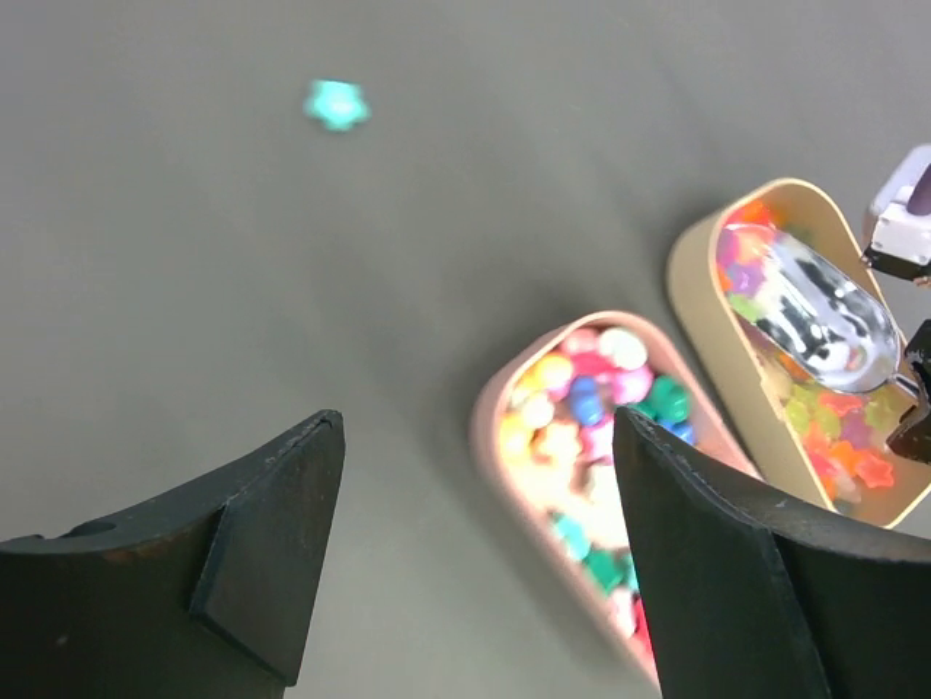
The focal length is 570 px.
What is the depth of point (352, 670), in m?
0.247
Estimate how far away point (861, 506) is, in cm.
32.1
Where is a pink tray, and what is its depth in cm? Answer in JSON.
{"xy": [600, 524], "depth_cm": 28.6}
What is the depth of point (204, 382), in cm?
24.2
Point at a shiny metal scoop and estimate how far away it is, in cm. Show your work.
Position in the image: (812, 313)
Edge pixels: (802, 366), (863, 290)
Apparent size = √((863 - 802)² + (366 - 290)²) = 97 px
Physical size ≈ 5.5 cm
Distance from the camera = focal length · physical size / apparent size = 570 · 5.5 / 97 = 32.3 cm
